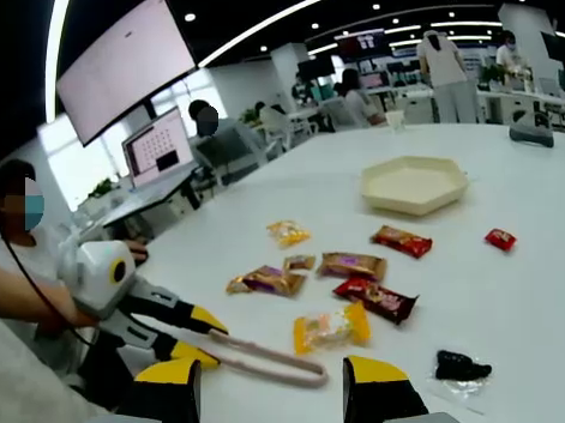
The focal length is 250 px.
(1) how far away is the spot at x=474, y=306 from the camera in this shot
(A) 0.18 m
(B) 0.02 m
(C) 0.09 m
(D) 0.05 m
Solution: (A)
(2) Which one is closer up, the spot at x=422, y=96 or the spot at x=260, y=91?
(A) the spot at x=422, y=96
(B) the spot at x=260, y=91
Solution: (A)
(3) Compared to the spot at x=392, y=324, how much farther from the lens is the spot at x=306, y=68?
(A) 1.89 m
(B) 10.93 m
(C) 6.09 m
(D) 3.39 m
Solution: (D)
(4) Could you estimate how far the spot at x=288, y=73 is from the camera?
(A) 9.67 m
(B) 5.57 m
(C) 3.20 m
(D) 1.84 m
Solution: (B)
